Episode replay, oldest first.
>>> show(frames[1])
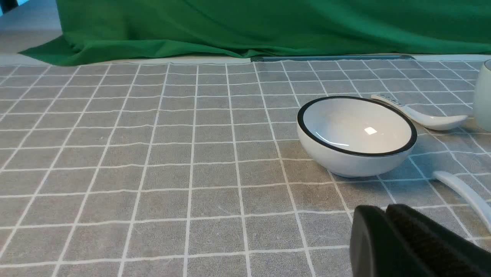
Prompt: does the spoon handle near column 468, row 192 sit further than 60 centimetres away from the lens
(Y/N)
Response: N

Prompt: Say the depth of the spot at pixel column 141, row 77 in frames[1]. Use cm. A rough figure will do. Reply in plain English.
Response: It's roughly 55 centimetres from the lens.

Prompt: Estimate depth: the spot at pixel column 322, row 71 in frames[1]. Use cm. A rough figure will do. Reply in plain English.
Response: Looks like 57 centimetres.

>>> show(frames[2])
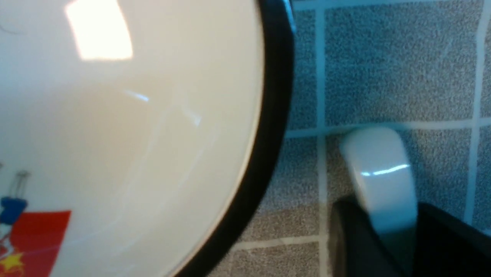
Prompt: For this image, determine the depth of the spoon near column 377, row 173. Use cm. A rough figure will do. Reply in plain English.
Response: Around 10 centimetres.

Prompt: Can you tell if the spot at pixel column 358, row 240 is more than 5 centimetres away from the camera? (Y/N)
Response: Y

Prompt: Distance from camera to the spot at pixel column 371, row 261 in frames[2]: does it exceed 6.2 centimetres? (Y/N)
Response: Y

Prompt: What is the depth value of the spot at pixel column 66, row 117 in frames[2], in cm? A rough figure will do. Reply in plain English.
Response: I'd estimate 10 centimetres.

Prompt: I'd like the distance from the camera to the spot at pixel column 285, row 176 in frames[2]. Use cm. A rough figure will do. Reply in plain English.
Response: 11 centimetres from the camera.

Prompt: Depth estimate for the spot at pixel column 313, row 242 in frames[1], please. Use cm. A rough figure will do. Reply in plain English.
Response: 29 centimetres or so.

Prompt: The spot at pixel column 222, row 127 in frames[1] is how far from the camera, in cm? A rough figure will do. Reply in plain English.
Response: 43 centimetres, roughly.

